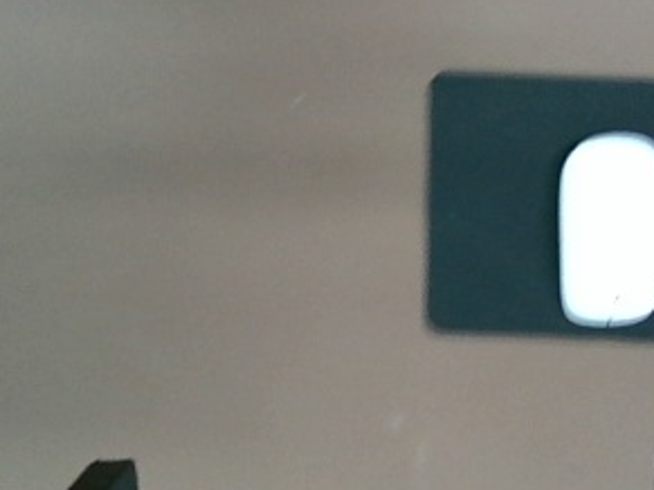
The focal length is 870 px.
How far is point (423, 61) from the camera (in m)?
0.48
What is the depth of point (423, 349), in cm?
53.5
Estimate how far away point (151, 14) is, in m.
0.48
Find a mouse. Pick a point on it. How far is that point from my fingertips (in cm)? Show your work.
Where the fingertips would meet: at (401, 471), depth: about 16.4 cm
Mouse: at (616, 171), depth: about 48.9 cm
Forward = object depth - fingertip depth = 48.9 - 16.4 = 32.5 cm
Right of the fingertips: about 10.0 cm
Down from the fingertips: about -4.6 cm
Distance = sqrt(forward^2 + right^2 + down^2) = sqrt(32.5^2 + 10.0^2 + (-4.6)^2) = 34.3 cm
